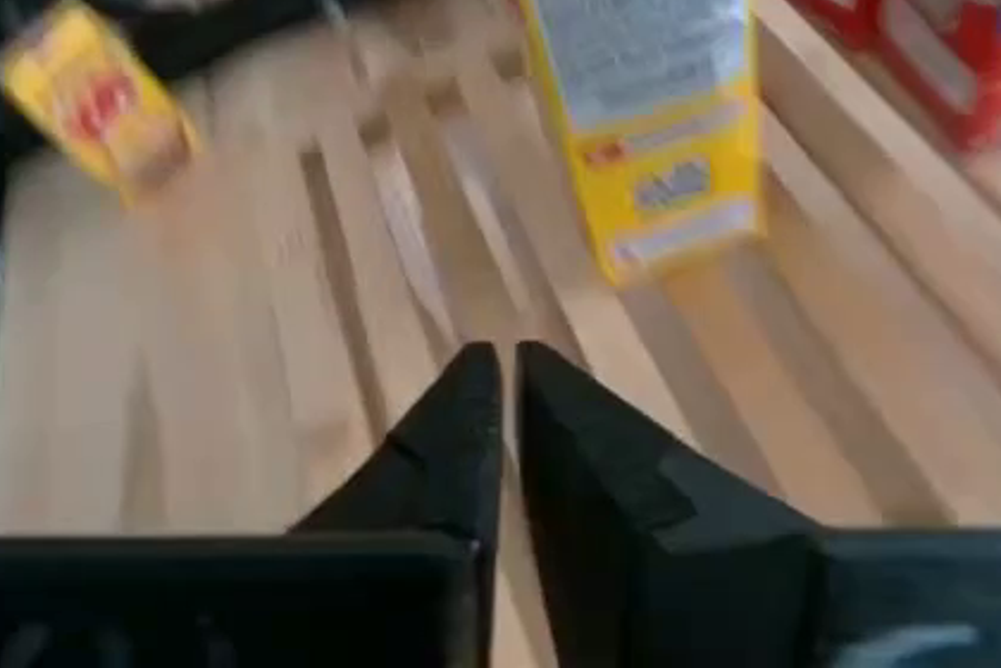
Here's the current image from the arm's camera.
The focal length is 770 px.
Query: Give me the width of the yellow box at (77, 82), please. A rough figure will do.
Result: Around 8 cm.
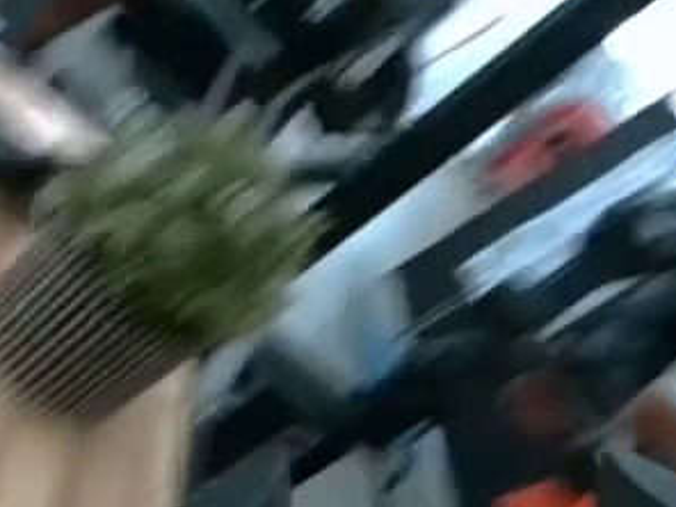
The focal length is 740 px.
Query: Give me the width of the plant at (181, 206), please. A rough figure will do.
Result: Around 15 cm.
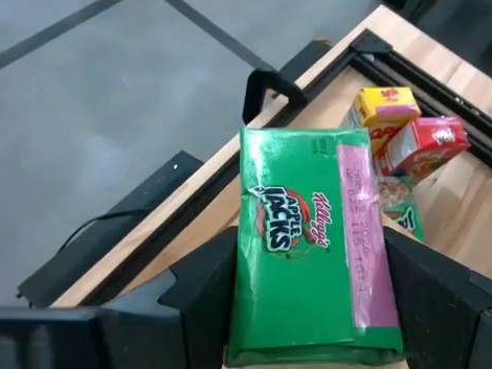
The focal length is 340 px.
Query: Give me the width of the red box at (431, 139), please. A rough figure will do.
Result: Around 12 cm.
